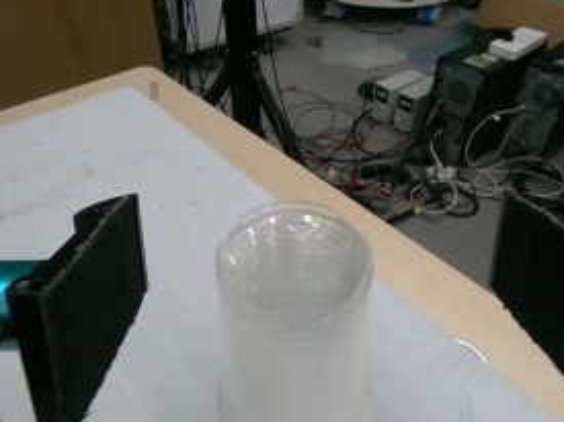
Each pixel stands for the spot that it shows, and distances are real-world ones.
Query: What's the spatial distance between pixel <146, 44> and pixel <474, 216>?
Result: ~1498 mm
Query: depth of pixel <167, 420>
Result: ~284 mm
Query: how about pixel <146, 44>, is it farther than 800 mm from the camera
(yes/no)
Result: yes
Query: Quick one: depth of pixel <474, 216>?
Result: ~1386 mm
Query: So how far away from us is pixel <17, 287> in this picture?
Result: ~62 mm
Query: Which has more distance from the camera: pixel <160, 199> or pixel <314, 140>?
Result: pixel <314, 140>
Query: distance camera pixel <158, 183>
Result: ~466 mm
